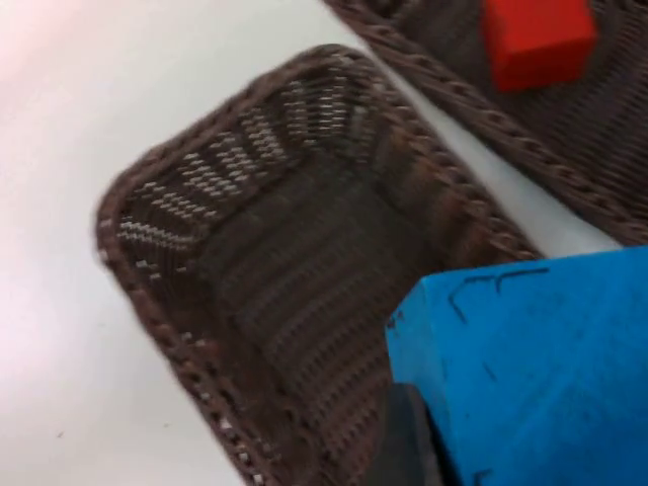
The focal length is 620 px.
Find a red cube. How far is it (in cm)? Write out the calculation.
Location: (541, 41)
Endpoints: (486, 45), (593, 45)
Span in pixels = 593 - 486 = 107 px
Real span ≈ 6.2 cm
Depth = focal length · real span / span in pixels = 620 · 6.2 / 107 = 35.9 cm
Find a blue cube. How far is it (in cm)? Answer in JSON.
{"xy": [522, 354], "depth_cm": 9.3}
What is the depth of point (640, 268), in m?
0.10
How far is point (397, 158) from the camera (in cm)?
36.7
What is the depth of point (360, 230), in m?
0.38
